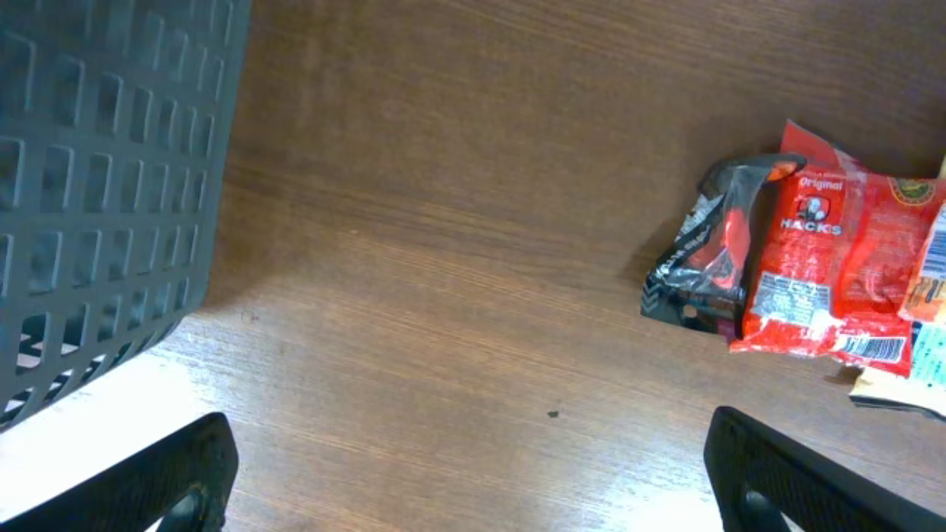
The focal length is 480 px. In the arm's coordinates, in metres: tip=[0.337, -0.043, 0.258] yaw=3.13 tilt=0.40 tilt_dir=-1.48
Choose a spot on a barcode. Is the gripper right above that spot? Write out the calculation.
Barcode: pixel (872, 348)
Spot straight below the gripper: (488, 289)
Gap right in the picture ~ 0.260 m
Gap up in the picture ~ -0.032 m
Picture right, in the arm's axes = (cos(yaw), sin(yaw)) = (cos(3.13), sin(3.13)) = (-1.000, 0.012)
Picture up, in the arm's axes = (-sin(yaw), cos(yaw)) = (-0.012, -1.000)
Move = gap right * picture right + gap up * picture up = 0.260 * (-1.000, 0.012) + (-0.032) * (-0.012, -1.000) = (-0.260, 0.035) m
Goal = tip + move = (0.337, -0.043) + (-0.260, 0.035) = (0.077, -0.008) m
Length of the move = sqrt((-0.260)**2 + 0.035**2) = 0.262 m
Lined up (within 0.02 m)? 0.262 >= 0.02, so no
